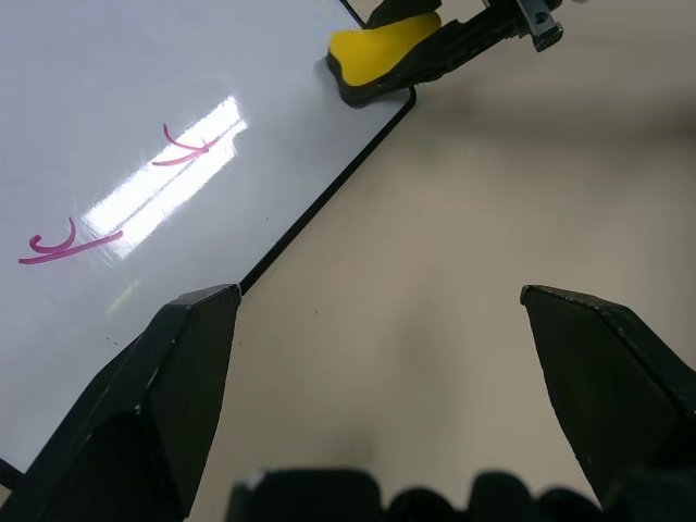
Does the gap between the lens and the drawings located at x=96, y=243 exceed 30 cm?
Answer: No.
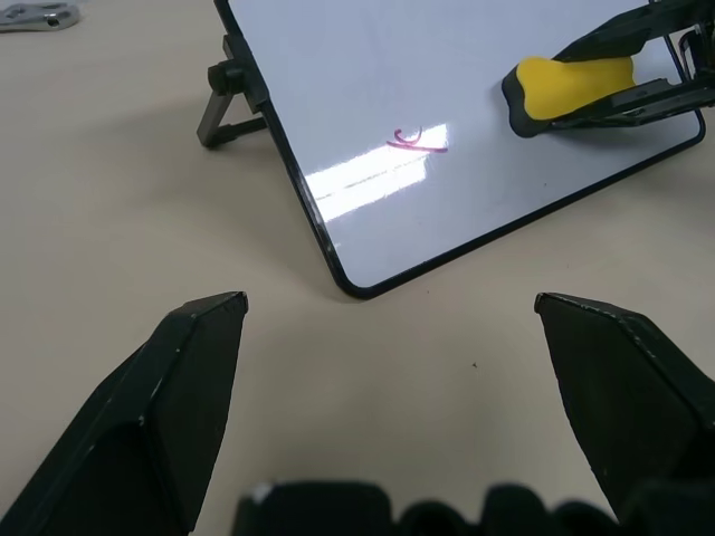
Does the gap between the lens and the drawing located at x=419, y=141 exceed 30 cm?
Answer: No.
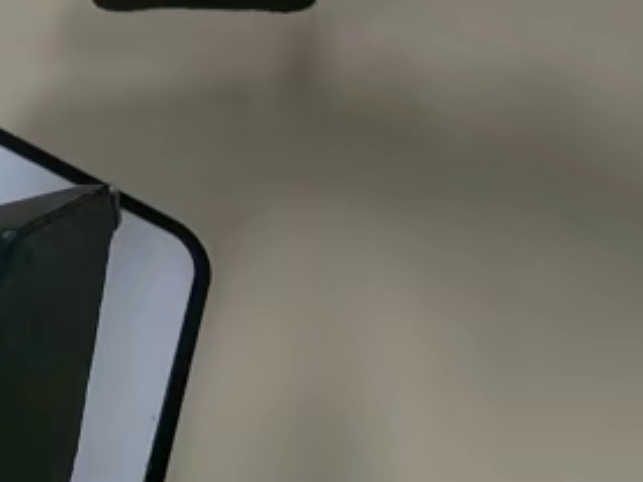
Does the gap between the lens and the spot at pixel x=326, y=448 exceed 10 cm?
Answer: Yes.
